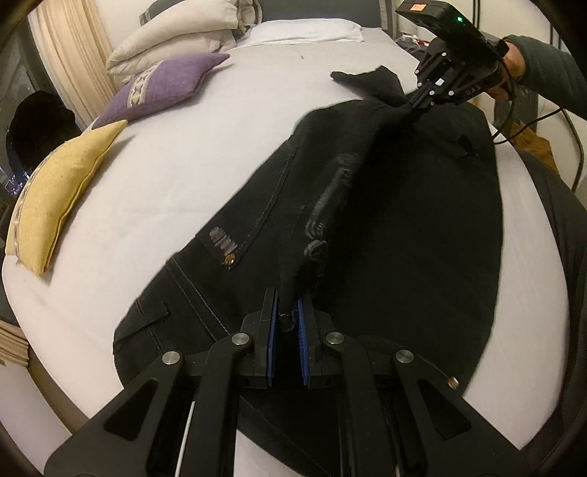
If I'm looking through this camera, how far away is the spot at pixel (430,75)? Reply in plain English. About 18.3 cm from the camera.
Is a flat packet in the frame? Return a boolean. False
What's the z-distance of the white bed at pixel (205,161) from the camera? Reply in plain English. Estimated at 33.7 cm.
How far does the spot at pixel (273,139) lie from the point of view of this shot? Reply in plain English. That's 34.2 cm.
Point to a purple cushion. (161,84)
